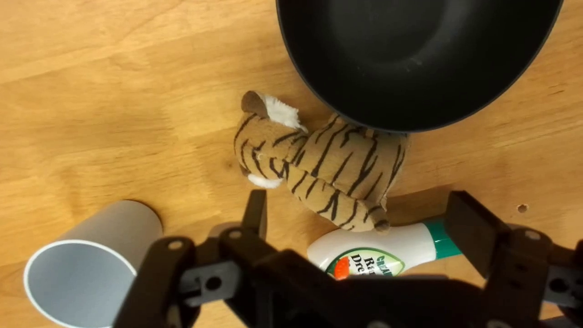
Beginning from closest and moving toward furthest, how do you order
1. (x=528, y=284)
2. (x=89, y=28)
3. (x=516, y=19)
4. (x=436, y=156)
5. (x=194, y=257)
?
(x=528, y=284)
(x=194, y=257)
(x=516, y=19)
(x=89, y=28)
(x=436, y=156)

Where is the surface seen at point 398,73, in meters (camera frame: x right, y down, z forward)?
(0.084, -0.073, 0.265)

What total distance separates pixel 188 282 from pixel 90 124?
0.237 meters

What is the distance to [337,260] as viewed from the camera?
0.939 feet

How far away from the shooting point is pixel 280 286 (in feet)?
0.280

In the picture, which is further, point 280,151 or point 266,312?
point 280,151

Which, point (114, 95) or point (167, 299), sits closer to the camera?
point (167, 299)

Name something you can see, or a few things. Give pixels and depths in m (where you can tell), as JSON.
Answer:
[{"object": "green cap", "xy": [444, 239]}, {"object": "stuffed animal", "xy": [341, 164], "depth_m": 0.218}, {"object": "black bowl", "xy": [401, 68], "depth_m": 0.265}]

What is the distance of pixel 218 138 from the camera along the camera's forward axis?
29.0 cm

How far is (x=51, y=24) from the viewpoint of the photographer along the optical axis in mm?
254

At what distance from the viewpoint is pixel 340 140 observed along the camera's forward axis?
0.736ft

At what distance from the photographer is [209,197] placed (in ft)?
1.016

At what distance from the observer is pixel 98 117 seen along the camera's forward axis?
0.917ft

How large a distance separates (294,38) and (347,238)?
172 millimetres

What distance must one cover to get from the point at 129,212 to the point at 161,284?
0.219 m

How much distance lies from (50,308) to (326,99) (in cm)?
24.9

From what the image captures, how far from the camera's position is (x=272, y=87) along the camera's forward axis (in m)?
0.276

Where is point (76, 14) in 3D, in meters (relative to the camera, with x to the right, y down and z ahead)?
(-0.163, -0.114, 0.252)
